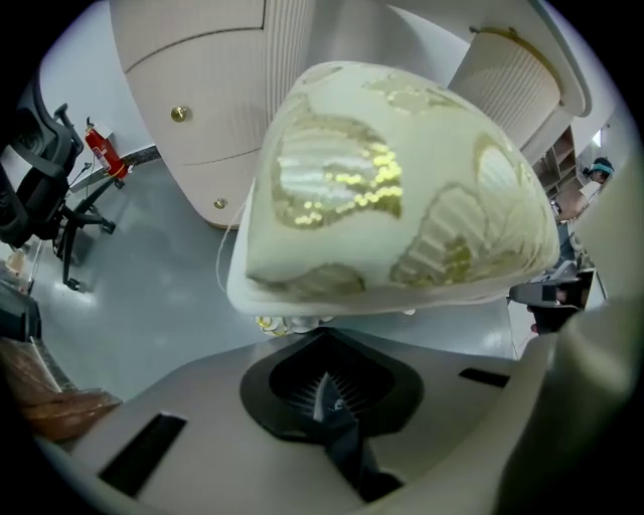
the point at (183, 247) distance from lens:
40.4 cm.
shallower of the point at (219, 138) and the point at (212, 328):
The point at (219, 138).
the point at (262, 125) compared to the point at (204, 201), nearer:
The point at (262, 125).
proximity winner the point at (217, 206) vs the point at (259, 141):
The point at (259, 141).
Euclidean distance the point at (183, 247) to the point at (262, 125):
45.6 cm.
